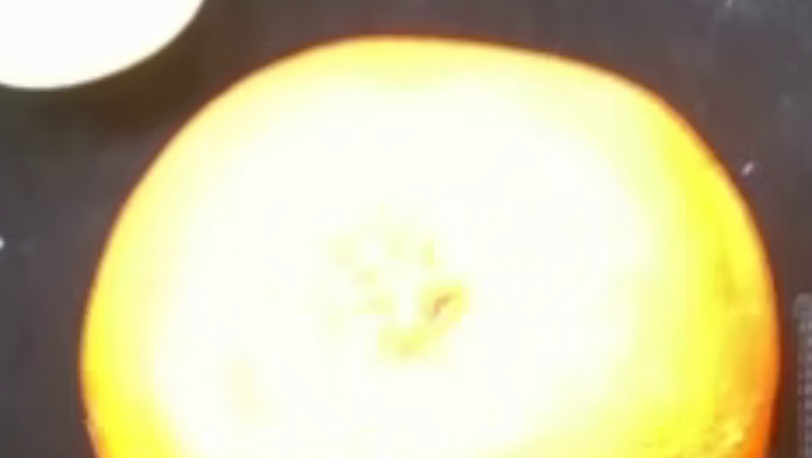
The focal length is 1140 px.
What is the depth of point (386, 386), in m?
0.10
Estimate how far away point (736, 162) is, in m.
0.16
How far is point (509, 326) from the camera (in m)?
0.10
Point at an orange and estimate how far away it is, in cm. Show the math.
Pixel: (425, 368)
Endpoints: (82, 374), (775, 374)
Size in the image = 775 - 82 = 693 px
Actual size ≈ 6.9 cm
Depth = focal length × actual size / size in the image = 1140 × 6.9 / 693 = 11.4 cm
